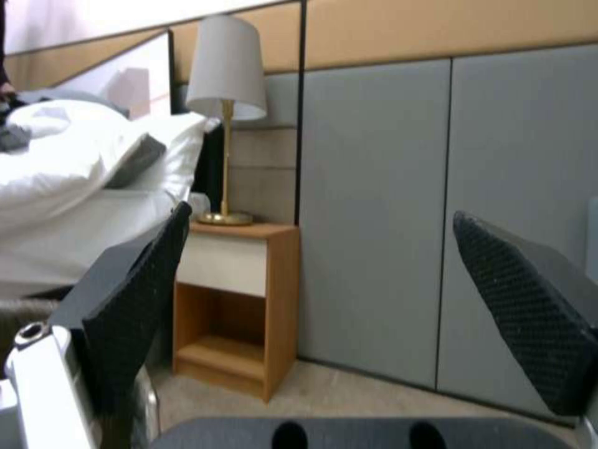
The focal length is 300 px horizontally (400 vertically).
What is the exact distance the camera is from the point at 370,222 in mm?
1147

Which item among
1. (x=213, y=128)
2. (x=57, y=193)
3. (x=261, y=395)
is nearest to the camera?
(x=57, y=193)

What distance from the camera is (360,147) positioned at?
114.7cm

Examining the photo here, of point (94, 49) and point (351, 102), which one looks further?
point (94, 49)

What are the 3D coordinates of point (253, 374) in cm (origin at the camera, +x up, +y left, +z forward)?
(-38.0, 15.6, 104.0)

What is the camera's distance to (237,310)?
1.349 m

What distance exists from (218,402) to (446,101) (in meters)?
1.071

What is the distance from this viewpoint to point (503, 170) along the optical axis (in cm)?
97.4

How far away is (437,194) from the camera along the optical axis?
3.464ft

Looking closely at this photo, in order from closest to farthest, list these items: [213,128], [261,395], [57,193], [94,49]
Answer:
[57,193]
[261,395]
[213,128]
[94,49]

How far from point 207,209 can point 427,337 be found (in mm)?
940

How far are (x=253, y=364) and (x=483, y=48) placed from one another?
1.122 m

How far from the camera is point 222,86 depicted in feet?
3.431

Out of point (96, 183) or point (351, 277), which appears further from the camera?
point (351, 277)

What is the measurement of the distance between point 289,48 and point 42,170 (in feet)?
2.900

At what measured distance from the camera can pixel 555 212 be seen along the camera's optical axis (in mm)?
921

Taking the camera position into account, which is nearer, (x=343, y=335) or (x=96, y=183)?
(x=96, y=183)

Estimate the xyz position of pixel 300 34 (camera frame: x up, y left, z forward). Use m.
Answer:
(0.575, -0.007, 1.211)

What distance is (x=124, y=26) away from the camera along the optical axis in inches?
61.27

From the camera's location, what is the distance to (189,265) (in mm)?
1086

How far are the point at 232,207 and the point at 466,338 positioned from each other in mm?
998

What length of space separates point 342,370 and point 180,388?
1.986 feet

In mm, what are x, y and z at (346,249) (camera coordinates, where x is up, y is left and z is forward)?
(-67, -184, 1187)
